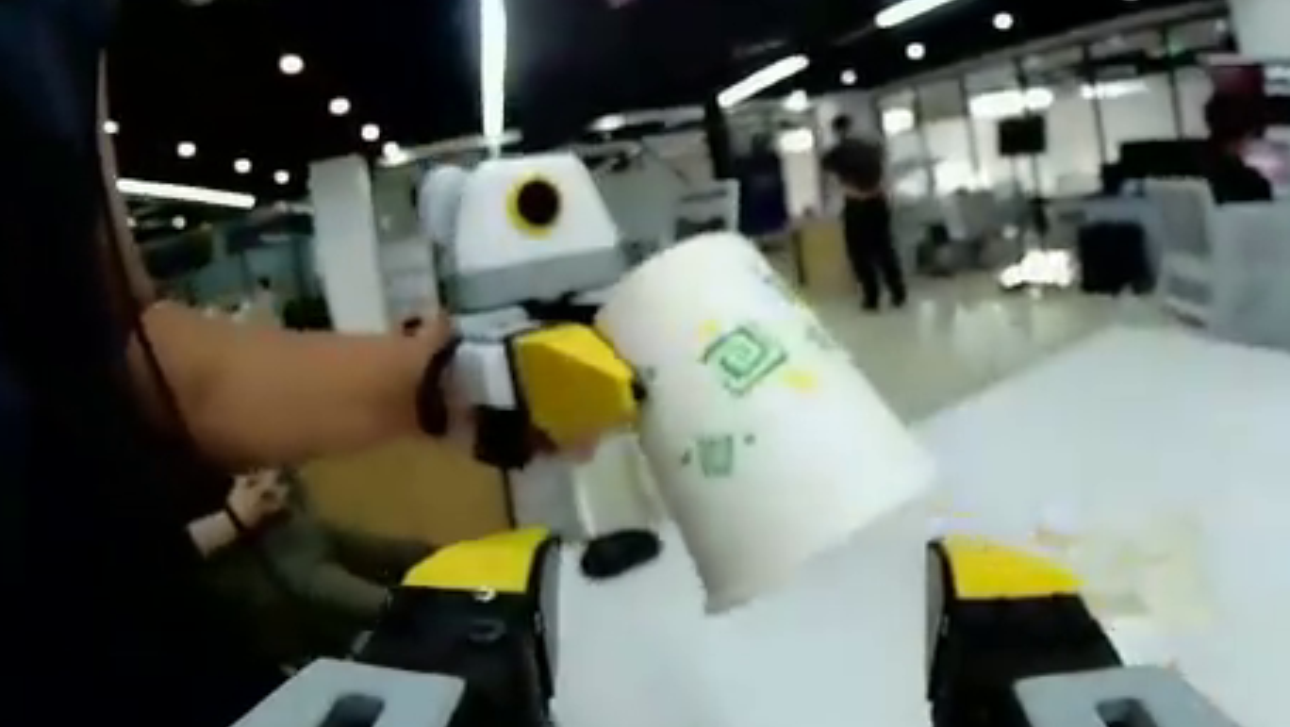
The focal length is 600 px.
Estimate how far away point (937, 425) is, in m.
0.85
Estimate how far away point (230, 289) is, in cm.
440.8
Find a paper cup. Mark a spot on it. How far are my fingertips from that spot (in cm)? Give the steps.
Where the fingertips would meet: at (781, 522), depth ≈ 12.8 cm
Paper cup: at (776, 451), depth ≈ 12.6 cm
Ahead = object depth − fingertip depth = 12.6 − 12.8 = -0.2 cm
Right of the fingertips ≈ -0.2 cm
Down from the fingertips ≈ -1.8 cm
Straight-line distance = √(ahead² + right² + down²) = √((-0.2)² + (-0.2)² + (-1.8)²) = 1.8 cm
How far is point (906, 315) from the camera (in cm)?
470.7
